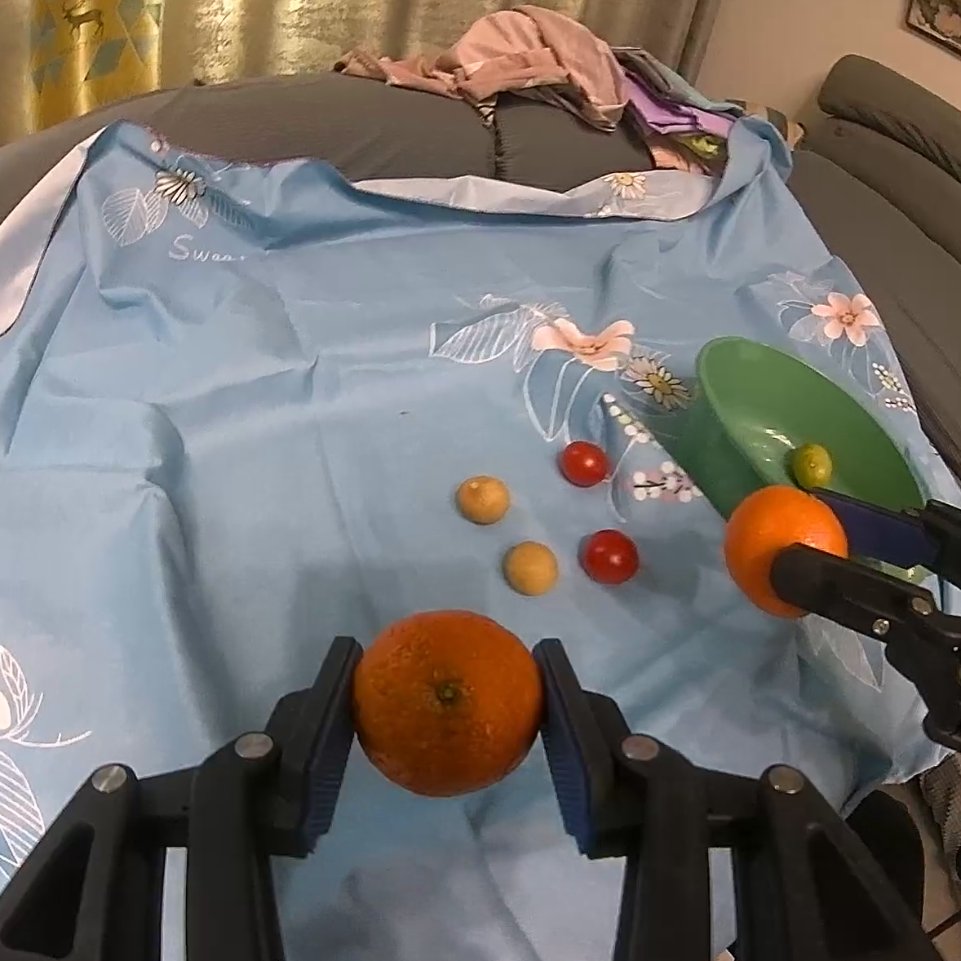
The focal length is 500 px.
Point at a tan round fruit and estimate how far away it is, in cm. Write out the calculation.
Location: (531, 569)
Opposite edges: (503, 568), (558, 568)
Apparent span = 558 − 503 = 55 px
Actual span ≈ 2.7 cm
Distance from the camera = focal length × actual span / apparent span = 500 × 2.7 / 55 = 24.5 cm
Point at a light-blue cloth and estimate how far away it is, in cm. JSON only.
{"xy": [123, 528], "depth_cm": 20.8}
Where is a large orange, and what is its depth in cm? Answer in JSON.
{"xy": [445, 686], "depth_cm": 9.1}
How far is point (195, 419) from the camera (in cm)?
27.3
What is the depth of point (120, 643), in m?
0.194
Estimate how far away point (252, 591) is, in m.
0.229
